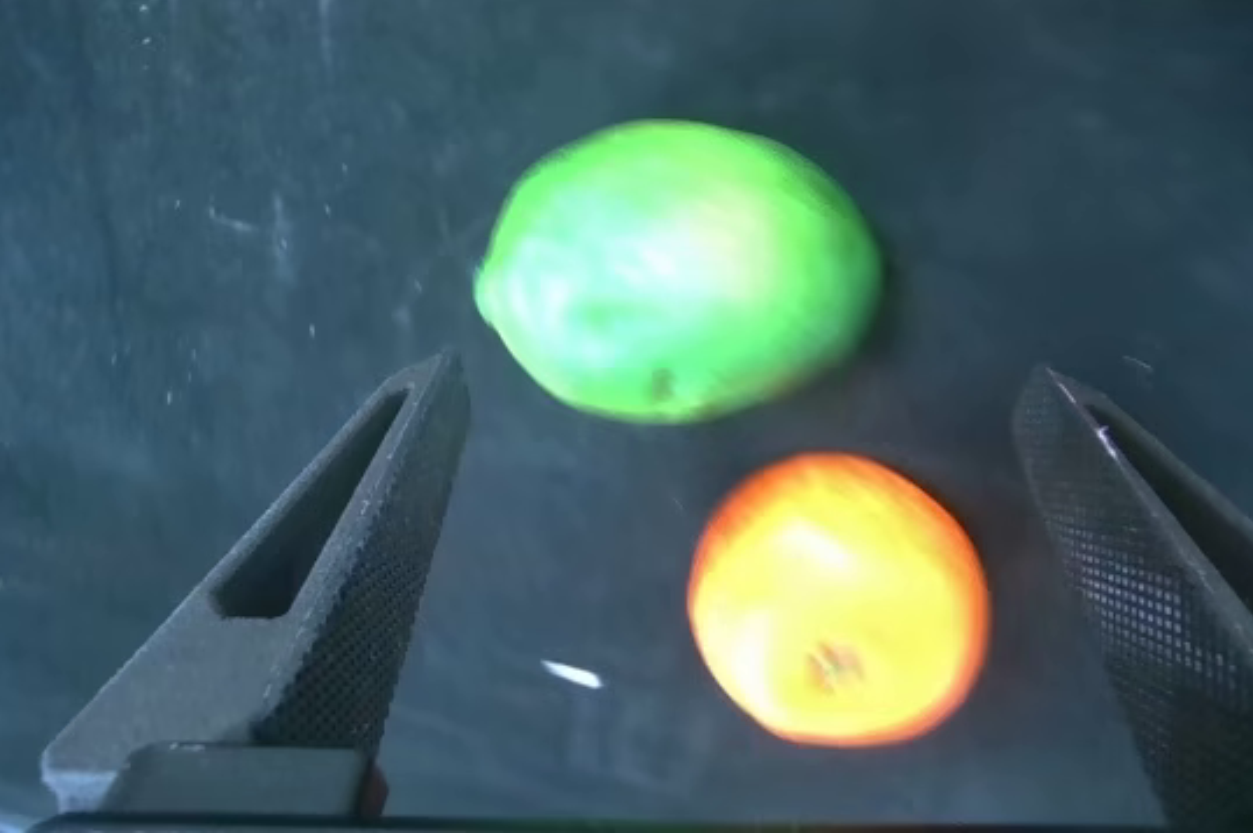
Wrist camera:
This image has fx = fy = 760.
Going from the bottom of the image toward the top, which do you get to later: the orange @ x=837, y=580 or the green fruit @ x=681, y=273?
the green fruit
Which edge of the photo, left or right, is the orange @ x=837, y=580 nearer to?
right
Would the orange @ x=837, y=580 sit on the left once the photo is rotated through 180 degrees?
yes
